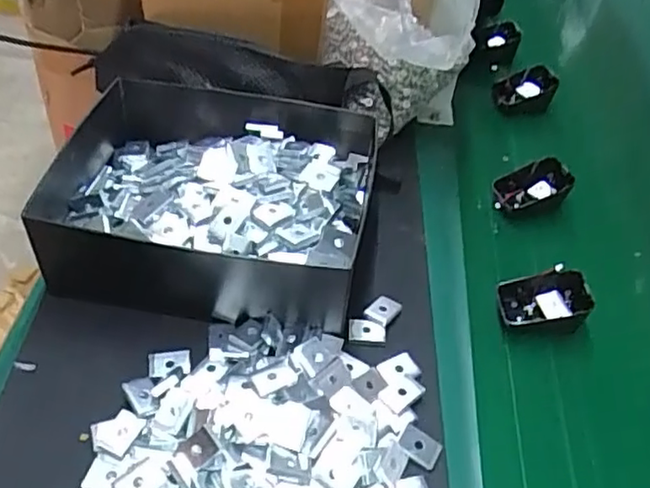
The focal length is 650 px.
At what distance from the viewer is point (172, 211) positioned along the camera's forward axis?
47.8 cm

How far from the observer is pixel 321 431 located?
41.4 centimetres

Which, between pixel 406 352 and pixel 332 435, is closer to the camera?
pixel 332 435

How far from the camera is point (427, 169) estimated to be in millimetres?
636

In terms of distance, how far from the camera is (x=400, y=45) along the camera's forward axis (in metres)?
0.559

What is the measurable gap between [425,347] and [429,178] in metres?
0.201

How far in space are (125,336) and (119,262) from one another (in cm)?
6.2

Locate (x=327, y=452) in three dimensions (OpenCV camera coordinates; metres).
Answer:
(0.001, 0.130, 0.406)

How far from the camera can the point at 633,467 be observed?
3.673ft

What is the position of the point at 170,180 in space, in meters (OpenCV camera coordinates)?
(-0.122, -0.050, 0.516)

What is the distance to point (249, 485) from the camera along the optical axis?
1.296ft

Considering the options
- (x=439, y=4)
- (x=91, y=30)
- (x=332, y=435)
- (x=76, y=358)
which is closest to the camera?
(x=332, y=435)

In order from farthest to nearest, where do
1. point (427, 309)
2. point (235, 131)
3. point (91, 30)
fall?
point (91, 30) → point (235, 131) → point (427, 309)

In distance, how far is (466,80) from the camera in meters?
0.830

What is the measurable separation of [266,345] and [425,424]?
12.5cm

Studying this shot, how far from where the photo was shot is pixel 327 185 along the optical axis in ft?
1.633

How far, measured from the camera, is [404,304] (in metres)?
0.520

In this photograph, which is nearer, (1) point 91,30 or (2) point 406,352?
(2) point 406,352

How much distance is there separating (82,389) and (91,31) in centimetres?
125.3

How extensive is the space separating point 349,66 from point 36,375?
1.237 feet

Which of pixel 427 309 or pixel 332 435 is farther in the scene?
pixel 427 309

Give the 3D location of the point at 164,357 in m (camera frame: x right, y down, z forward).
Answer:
(-0.115, 0.081, 0.467)

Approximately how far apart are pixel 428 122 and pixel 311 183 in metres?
0.259
